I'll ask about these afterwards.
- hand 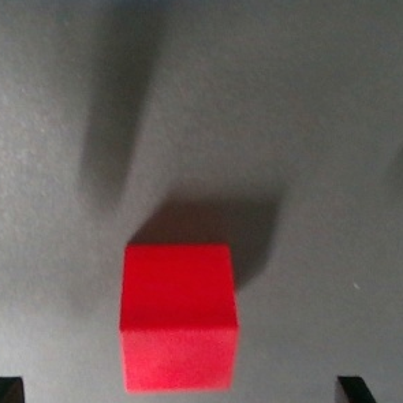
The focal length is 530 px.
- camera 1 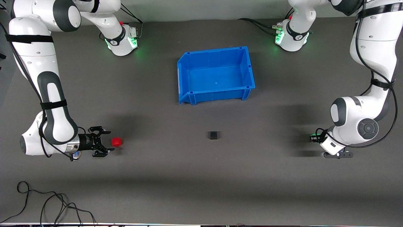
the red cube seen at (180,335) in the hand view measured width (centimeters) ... 3
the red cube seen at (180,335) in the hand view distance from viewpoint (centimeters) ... 15
